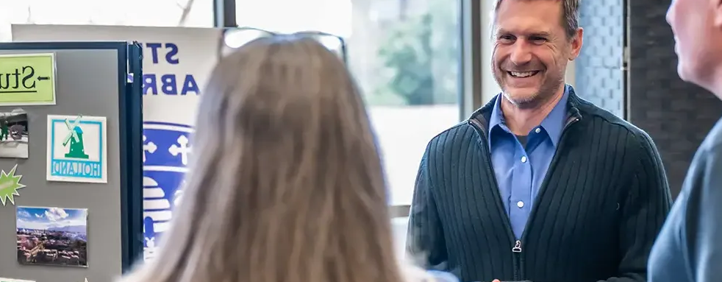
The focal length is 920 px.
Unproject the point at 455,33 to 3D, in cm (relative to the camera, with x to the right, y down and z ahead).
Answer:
(37, -42, 367)

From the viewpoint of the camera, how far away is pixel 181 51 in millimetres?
2470

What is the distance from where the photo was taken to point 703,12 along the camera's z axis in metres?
1.09

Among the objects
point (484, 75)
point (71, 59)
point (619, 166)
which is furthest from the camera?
point (484, 75)

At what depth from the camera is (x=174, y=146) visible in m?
2.40

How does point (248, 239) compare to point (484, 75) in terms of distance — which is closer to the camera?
point (248, 239)

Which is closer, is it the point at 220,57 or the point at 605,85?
the point at 220,57

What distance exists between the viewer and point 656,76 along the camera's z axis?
2908mm

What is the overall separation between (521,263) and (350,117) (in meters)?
0.93

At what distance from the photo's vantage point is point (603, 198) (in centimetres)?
167

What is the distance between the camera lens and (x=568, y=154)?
171cm

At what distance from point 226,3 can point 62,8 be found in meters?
0.59

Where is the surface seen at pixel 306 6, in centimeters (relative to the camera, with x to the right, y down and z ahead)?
(-21, -51, 350)

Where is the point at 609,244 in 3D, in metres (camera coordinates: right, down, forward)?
(0.45, 0.19, 1.69)

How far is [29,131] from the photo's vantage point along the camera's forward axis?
2.01 meters

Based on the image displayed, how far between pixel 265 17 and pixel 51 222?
1.60m

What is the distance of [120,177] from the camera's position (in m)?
1.99

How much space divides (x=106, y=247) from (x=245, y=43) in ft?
4.08

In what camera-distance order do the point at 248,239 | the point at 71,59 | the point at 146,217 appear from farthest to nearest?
the point at 146,217, the point at 71,59, the point at 248,239

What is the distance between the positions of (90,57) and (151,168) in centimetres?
47

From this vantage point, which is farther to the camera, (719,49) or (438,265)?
(438,265)

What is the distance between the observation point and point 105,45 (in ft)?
6.45

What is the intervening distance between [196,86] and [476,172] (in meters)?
0.99
